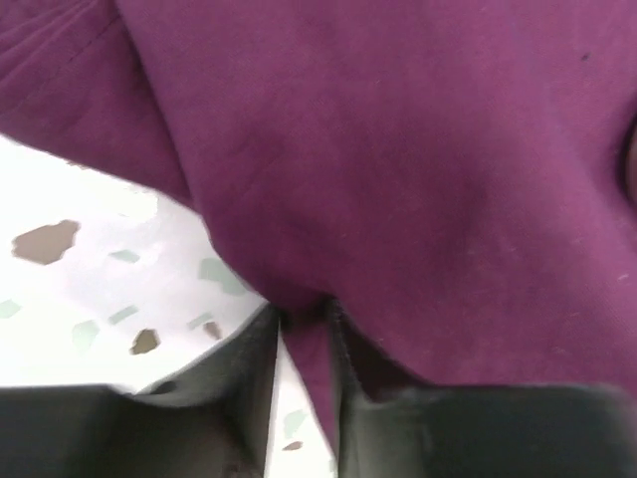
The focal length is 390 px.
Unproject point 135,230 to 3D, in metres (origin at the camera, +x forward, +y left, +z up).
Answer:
(0.134, 0.065, 0.004)

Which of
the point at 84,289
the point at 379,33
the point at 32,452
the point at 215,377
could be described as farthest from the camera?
the point at 84,289

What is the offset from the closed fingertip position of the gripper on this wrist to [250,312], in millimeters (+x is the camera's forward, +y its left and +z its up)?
(3, 21, -3)

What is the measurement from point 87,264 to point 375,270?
101 mm

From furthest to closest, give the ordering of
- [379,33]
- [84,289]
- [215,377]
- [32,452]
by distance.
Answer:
[84,289]
[379,33]
[215,377]
[32,452]

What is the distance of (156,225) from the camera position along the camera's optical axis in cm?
13.4

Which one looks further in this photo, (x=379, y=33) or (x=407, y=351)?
(x=407, y=351)

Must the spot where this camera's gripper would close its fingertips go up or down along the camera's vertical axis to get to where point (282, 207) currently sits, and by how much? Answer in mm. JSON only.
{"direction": "up", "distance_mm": 35}

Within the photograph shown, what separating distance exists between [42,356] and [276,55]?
13.4 cm

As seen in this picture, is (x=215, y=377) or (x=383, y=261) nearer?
(x=215, y=377)

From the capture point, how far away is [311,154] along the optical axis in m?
0.121

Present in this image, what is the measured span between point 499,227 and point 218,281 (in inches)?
4.01

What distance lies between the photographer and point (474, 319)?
0.148 m

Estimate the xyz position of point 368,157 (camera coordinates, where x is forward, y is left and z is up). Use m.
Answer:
(0.124, -0.014, 0.027)

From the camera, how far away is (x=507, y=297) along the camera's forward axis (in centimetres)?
14.3

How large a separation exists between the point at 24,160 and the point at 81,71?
3.9cm

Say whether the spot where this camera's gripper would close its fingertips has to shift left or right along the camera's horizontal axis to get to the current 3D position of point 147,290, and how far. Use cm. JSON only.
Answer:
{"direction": "left", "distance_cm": 5.6}

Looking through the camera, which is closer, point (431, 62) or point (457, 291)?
point (431, 62)

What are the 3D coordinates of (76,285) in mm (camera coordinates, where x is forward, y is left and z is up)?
(135, 88, -15)

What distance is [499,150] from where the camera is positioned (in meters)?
0.122

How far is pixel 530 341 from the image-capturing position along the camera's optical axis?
149 millimetres

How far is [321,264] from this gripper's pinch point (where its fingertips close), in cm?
2.3

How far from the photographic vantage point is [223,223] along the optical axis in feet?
0.402

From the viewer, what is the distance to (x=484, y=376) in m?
0.158

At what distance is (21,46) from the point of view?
0.101m

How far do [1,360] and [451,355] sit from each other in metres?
0.168

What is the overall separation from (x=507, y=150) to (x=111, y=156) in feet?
0.395
